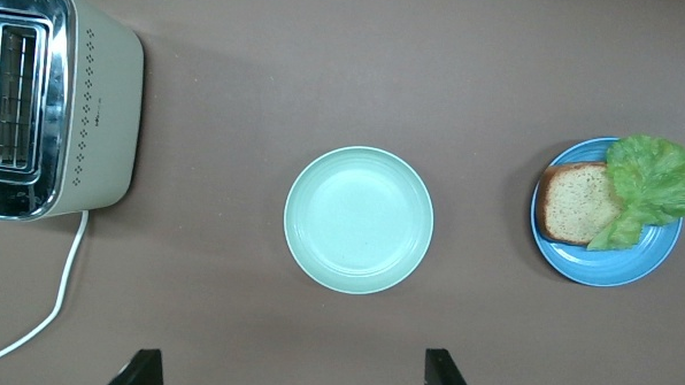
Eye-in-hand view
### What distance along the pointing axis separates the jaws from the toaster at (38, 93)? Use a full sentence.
For the fingertips to be even with the toaster at (38, 93), the arm must advance 28.7 centimeters.

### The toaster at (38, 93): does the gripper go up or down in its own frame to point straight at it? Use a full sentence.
In the gripper's frame, pointing straight at the toaster at (38, 93) requires the gripper to move up.

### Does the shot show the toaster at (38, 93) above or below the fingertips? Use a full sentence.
The toaster at (38, 93) appears above the fingertips in the shot.

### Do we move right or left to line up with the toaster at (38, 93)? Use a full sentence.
Relative to my fingers, the toaster at (38, 93) is on my left.

